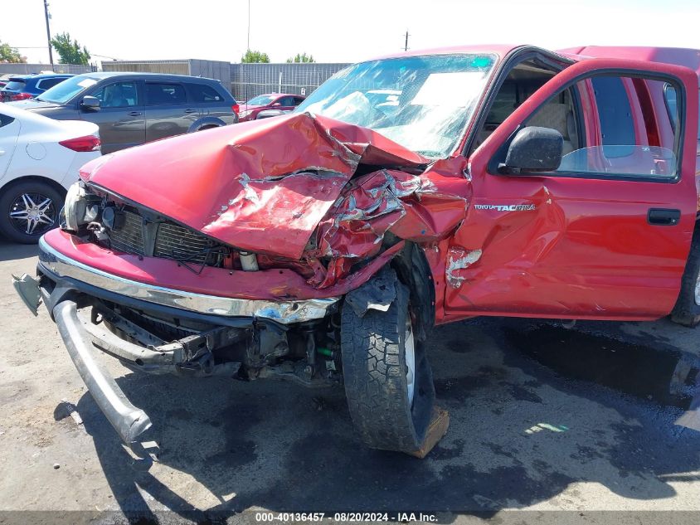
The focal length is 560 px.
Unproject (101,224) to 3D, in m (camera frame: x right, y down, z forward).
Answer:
(-1.32, -0.20, 2.99)

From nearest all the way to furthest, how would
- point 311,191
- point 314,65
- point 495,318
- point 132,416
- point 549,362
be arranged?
1. point 132,416
2. point 311,191
3. point 549,362
4. point 495,318
5. point 314,65

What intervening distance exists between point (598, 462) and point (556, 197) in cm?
143

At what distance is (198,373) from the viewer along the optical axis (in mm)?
2477

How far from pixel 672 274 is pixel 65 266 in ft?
11.6

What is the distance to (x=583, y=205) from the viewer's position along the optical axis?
3239 millimetres

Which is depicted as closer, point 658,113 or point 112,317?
point 112,317

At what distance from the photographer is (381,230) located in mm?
2535

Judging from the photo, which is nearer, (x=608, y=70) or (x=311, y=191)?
(x=311, y=191)

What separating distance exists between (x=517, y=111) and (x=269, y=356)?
6.41 feet

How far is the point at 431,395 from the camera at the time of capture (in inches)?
120

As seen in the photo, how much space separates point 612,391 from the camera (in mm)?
3692

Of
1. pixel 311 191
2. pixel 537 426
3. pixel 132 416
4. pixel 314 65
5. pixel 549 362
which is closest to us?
pixel 132 416

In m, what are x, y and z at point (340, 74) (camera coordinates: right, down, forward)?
(-0.07, -1.47, 4.40)

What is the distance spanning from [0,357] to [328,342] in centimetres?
240

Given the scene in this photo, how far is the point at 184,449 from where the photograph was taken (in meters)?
2.87

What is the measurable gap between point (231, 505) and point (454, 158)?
2.02 metres

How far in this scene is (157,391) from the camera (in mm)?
3409

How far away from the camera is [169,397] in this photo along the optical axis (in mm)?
3350

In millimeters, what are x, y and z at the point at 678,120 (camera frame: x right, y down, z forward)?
(2156, -932, 3698)

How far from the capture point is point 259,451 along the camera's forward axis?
2.88 meters

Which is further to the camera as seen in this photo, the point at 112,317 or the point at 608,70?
the point at 608,70

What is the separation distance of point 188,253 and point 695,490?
2.68m
